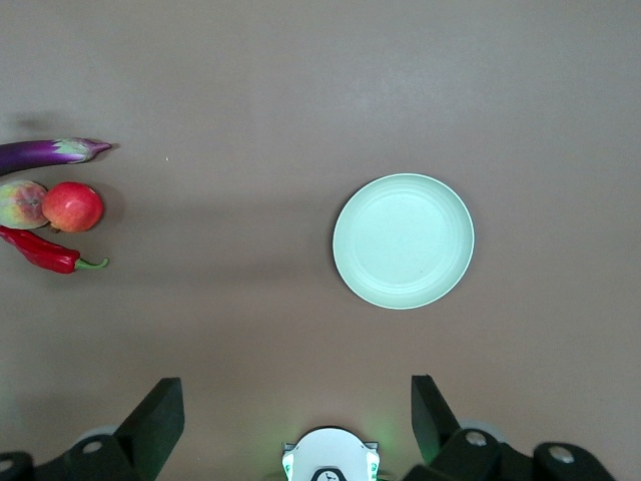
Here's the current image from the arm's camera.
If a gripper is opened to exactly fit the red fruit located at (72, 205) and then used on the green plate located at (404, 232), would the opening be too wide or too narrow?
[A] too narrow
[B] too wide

[A]

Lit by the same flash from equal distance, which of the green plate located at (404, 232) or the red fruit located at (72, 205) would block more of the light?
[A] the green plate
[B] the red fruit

[A]

